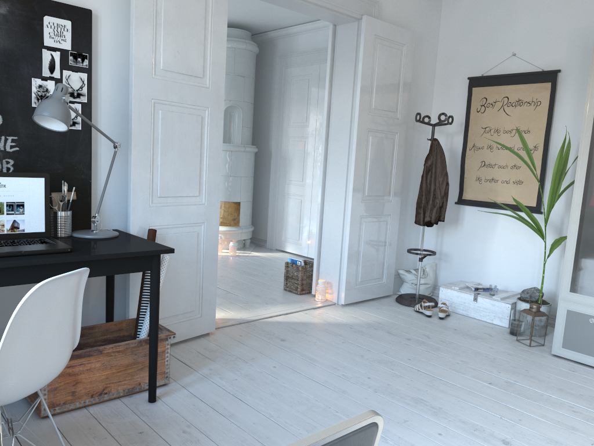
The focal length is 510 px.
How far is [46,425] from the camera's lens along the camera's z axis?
2.23m

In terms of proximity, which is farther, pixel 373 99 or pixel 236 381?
pixel 373 99

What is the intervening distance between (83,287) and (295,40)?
539 cm

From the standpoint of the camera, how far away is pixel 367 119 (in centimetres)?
419

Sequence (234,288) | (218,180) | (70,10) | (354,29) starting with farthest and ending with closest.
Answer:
(234,288) → (354,29) → (218,180) → (70,10)

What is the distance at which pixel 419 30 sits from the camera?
4.61m

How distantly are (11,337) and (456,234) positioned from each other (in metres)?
4.05

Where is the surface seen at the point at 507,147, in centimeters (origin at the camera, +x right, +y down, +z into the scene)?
(148, -60, 363)

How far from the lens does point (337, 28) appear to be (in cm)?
427

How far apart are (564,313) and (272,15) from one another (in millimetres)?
4404

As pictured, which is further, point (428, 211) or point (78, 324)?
point (428, 211)

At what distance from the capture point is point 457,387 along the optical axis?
2.88 meters

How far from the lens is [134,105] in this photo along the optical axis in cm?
279

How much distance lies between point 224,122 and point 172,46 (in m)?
3.51

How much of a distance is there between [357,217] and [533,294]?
4.84ft

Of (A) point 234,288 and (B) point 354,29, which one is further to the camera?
(A) point 234,288

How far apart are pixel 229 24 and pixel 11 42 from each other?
14.2 ft

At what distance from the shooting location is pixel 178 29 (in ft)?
9.63

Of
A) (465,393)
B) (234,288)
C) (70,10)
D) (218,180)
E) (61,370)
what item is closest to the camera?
(61,370)

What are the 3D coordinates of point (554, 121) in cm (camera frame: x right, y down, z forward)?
(205, -88, 409)

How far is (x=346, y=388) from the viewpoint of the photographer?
2.78 metres

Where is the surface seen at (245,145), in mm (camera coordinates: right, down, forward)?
(-648, -1085, 6424)

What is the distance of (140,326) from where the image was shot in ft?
9.03
